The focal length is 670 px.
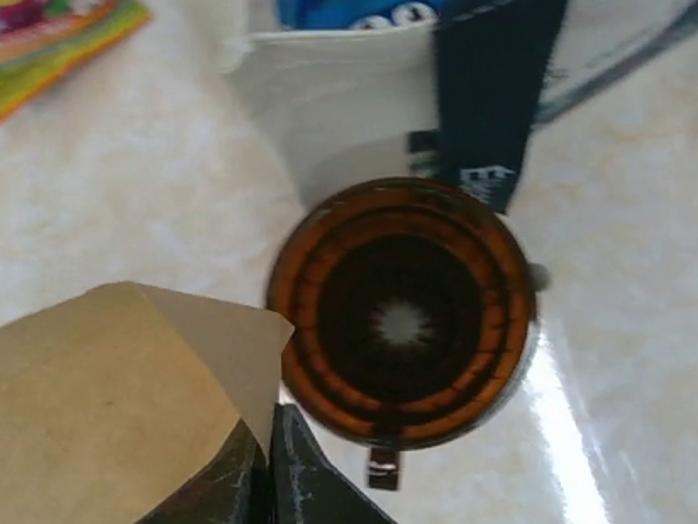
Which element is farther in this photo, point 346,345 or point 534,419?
point 534,419

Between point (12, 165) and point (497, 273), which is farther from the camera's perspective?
point (12, 165)

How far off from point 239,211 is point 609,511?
0.299m

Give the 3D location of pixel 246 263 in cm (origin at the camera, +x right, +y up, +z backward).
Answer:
(-6.9, -0.1, -44.2)

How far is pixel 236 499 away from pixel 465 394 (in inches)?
7.33

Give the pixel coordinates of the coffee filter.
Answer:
(70, 421)

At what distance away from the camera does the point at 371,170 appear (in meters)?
0.310

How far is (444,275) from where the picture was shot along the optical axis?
0.981ft

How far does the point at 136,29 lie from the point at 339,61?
0.327m

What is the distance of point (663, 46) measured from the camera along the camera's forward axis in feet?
1.152

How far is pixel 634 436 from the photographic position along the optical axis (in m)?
0.407

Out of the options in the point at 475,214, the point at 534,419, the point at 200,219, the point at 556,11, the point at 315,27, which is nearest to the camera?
the point at 556,11

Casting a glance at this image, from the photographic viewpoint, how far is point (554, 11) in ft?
0.634

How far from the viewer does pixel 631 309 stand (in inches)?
16.46

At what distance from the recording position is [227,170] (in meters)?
0.452

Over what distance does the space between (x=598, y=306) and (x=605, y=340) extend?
21 mm

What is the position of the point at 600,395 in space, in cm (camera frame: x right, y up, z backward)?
(15.3, -8.2, -41.2)

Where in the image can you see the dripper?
(400, 311)

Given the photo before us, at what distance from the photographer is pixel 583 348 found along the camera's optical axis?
16.41 inches
